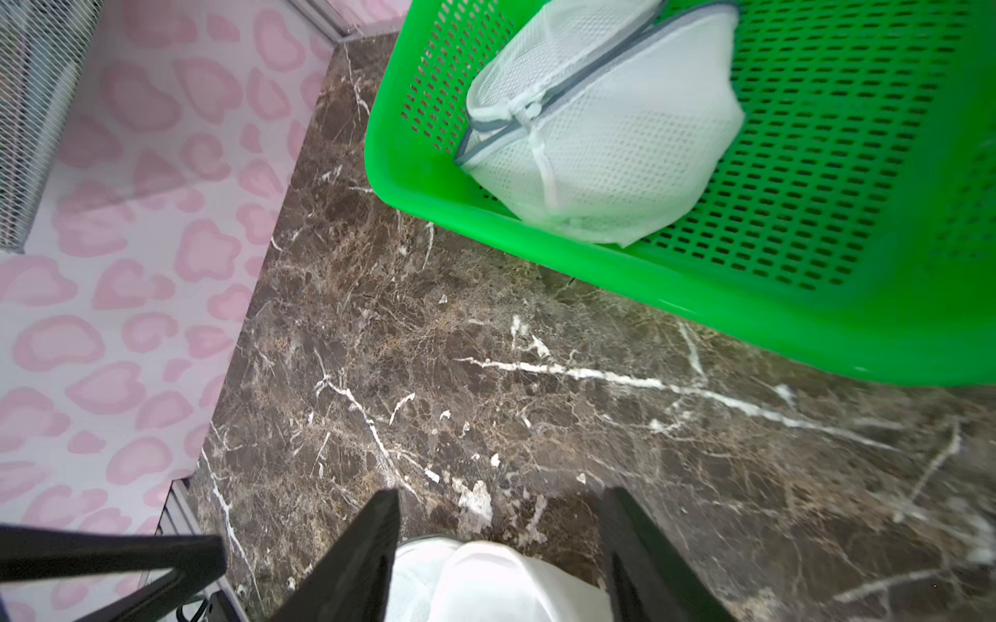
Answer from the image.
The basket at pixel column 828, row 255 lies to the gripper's right.
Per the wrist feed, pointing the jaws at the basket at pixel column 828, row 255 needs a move up.
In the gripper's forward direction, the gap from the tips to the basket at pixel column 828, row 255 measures 0.131 m.
